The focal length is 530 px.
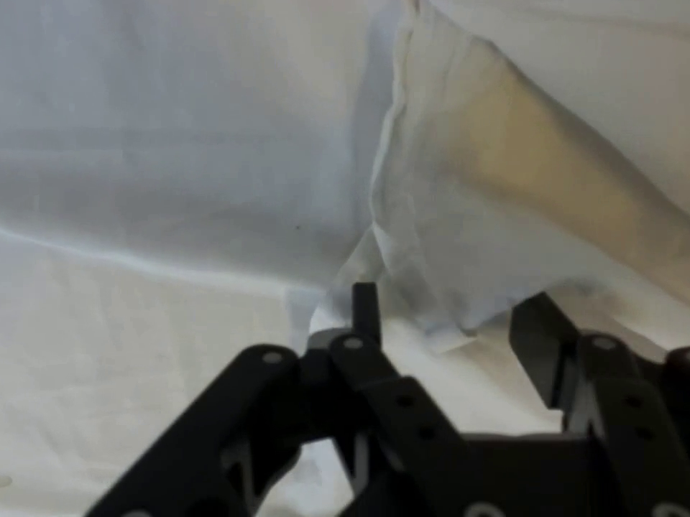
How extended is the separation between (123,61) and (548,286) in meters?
0.139

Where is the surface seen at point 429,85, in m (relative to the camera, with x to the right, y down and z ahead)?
(0.026, -0.053, 0.162)

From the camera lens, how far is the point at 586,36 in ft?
0.453

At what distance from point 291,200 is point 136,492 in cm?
11.5

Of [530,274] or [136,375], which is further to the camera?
[136,375]

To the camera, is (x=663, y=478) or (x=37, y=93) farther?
(x=37, y=93)

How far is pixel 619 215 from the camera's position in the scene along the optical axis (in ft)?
0.557

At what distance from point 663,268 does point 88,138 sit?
0.183m

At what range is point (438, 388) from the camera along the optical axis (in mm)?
182

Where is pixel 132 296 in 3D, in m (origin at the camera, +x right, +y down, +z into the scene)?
(-0.076, 0.014, 0.189)

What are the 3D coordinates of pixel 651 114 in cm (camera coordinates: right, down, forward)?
(8.2, -3.9, 14.1)

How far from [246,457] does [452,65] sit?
4.92 inches

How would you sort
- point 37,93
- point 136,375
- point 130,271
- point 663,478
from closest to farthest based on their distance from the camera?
1. point 663,478
2. point 37,93
3. point 130,271
4. point 136,375

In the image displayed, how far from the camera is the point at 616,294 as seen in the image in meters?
0.152

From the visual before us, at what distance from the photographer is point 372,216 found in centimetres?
16.7

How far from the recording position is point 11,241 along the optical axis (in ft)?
0.557

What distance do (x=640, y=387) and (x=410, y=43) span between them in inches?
4.48

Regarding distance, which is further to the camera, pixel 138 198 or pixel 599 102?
pixel 138 198

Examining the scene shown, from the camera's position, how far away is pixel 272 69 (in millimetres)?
161

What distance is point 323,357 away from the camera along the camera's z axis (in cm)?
12.6

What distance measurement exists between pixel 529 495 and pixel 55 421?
195mm

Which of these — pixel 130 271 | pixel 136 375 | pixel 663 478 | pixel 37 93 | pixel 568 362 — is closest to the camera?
pixel 663 478

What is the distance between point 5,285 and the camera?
17.7 centimetres
